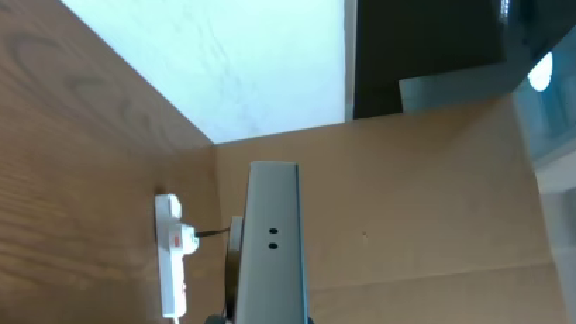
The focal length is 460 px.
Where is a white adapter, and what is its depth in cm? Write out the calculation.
Pixel: (176, 234)
Edge pixels: (174, 195), (182, 315)
Apparent size = sqrt((182 - 174)^2 + (315 - 195)^2) = 120 px
True size: about 20.7 cm
Distance from the camera = focal length * true size / apparent size = 460 * 20.7 / 120 = 79.3 cm
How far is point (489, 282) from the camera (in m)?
1.039
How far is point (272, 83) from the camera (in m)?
0.930
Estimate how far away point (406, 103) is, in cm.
116.0
